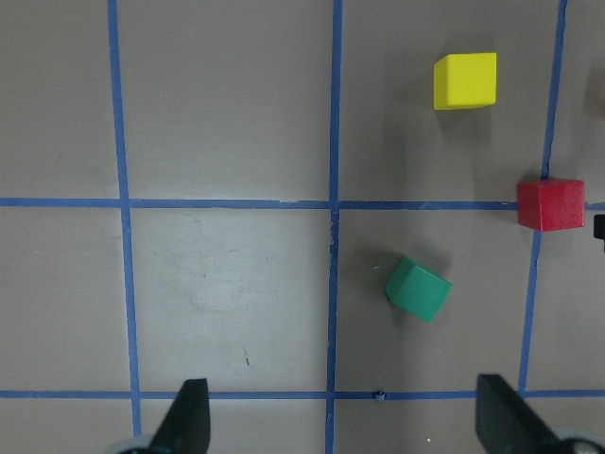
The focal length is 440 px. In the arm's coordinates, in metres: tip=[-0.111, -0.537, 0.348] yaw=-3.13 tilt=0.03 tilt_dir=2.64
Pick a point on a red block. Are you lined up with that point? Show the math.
Red block: pixel (551, 203)
Going straight down, the gripper lands at: (310, 239)
Error right in the image ≈ 0.252 m
Error up in the image ≈ 0.040 m
Image right, in the arm's axes = (cos(yaw), sin(yaw)) = (cos(-3.13), sin(-3.13)) = (-1.000, -0.012)
Image up, in the arm's axes = (-sin(yaw), cos(yaw)) = (0.012, -1.000)
Move = error right × image right + error up × image up = 0.252 × (-1.000, -0.012) + 0.040 × (0.012, -1.000) = (-0.252, -0.043) m
New position = tip + move = (-0.111, -0.537) + (-0.252, -0.043) = (-0.363, -0.580) m
Length of the move = √((-0.252)² + (-0.043)²) = 0.256 m
Lined up (within 0.02 m)? 0.256 ≥ 0.02, so no
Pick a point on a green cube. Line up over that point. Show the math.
Green cube: pixel (414, 288)
Going straight down, the gripper lands at: (310, 239)
Error right in the image ≈ 0.108 m
Error up in the image ≈ -0.048 m
Image right, in the arm's axes = (cos(yaw), sin(yaw)) = (cos(-3.13), sin(-3.13)) = (-1.000, -0.012)
Image up, in the arm's axes = (-sin(yaw), cos(yaw)) = (0.012, -1.000)
Move = error right × image right + error up × image up = 0.108 × (-1.000, -0.012) + (-0.048) × (0.012, -1.000) = (-0.109, 0.047) m
New position = tip + move = (-0.111, -0.537) + (-0.109, 0.047) = (-0.220, -0.490) m
Length of the move = √((-0.109)² + 0.047²) = 0.119 m
Lined up to begin with (within 0.02 m)? 0.119 ≥ 0.02, so no
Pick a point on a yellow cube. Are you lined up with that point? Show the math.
Yellow cube: pixel (465, 76)
Going straight down, the gripper lands at: (310, 239)
Error right in the image ≈ 0.155 m
Error up in the image ≈ 0.169 m
Image right, in the arm's axes = (cos(yaw), sin(yaw)) = (cos(-3.13), sin(-3.13)) = (-1.000, -0.012)
Image up, in the arm's axes = (-sin(yaw), cos(yaw)) = (0.012, -1.000)
Move = error right × image right + error up × image up = 0.155 × (-1.000, -0.012) + 0.169 × (0.012, -1.000) = (-0.153, -0.171) m
New position = tip + move = (-0.111, -0.537) + (-0.153, -0.171) = (-0.264, -0.708) m
Length of the move = √((-0.153)² + (-0.171)²) = 0.229 m
Lined up (within 0.02 m)? 0.229 ≥ 0.02, so no
